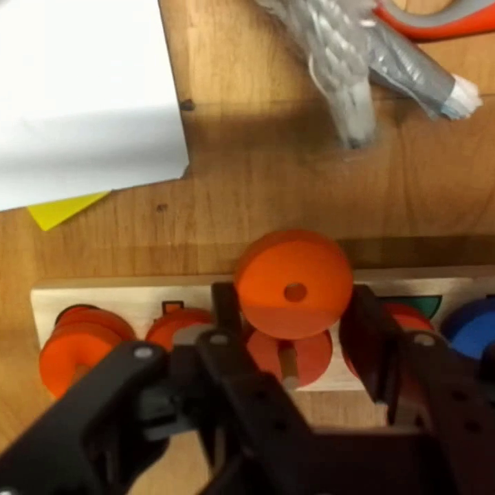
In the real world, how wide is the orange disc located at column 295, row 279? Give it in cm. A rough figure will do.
4 centimeters

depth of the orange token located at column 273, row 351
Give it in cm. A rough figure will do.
18 centimeters

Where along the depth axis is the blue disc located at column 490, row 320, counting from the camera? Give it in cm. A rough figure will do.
19 centimeters

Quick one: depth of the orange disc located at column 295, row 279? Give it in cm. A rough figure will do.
15 centimeters

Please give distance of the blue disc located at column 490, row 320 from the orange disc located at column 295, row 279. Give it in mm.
88 millimeters

